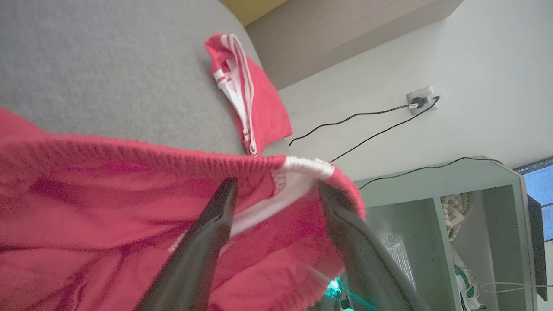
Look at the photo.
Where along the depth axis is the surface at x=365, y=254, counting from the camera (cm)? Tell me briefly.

The surface at x=365, y=254 sits 6.7 centimeters from the camera.

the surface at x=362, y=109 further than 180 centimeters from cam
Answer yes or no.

no

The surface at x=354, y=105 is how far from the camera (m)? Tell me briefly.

Measured from the camera, the surface at x=354, y=105 is 0.846 meters away.

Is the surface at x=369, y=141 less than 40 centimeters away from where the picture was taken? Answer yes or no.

no

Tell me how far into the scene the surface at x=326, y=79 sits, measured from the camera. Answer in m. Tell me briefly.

The distance between the lens and the surface at x=326, y=79 is 0.860 meters.

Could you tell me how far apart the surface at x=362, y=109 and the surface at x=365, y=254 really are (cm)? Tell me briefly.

Measured in 3D, the distance from the surface at x=362, y=109 to the surface at x=365, y=254 is 87.0 centimeters.

